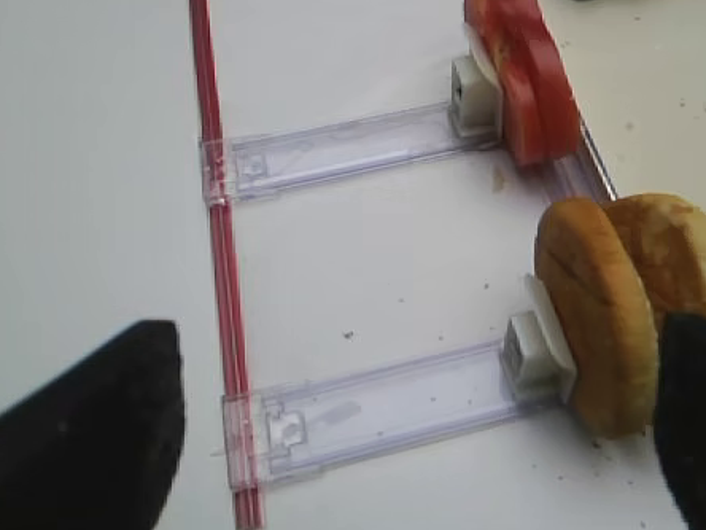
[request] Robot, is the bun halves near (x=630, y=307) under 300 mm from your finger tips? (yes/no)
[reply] Yes
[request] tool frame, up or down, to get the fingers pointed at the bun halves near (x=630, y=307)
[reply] Down
